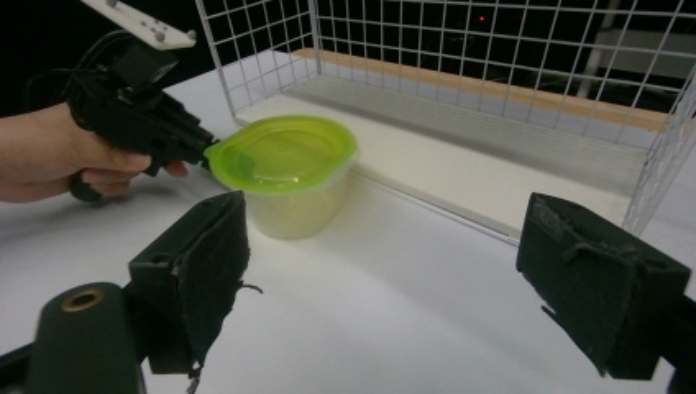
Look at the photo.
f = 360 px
Question: Estimate the distance between the camera and the spot at pixel column 366, row 176. Use mm. Just the number.
Answer: 324

Question: From the camera, how far is the spot at pixel column 486, row 274 (mm)? Just the number.
Answer: 238

Question: Give me the depth of the spot at pixel column 79, row 242. Use mm. Just the number.
Answer: 294

